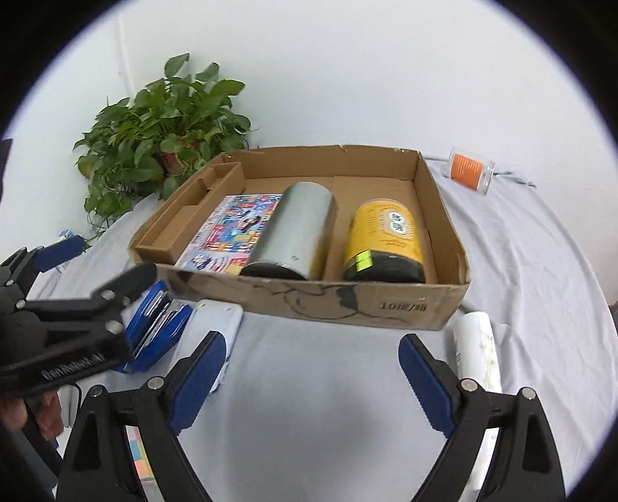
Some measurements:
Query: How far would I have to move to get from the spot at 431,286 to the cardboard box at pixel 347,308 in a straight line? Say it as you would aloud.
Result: eight centimetres
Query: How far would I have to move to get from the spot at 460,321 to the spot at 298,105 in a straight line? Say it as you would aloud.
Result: sixty centimetres
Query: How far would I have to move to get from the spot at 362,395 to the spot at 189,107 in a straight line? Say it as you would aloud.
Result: sixty-four centimetres
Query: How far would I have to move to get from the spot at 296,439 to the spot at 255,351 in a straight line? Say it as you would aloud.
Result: ten centimetres
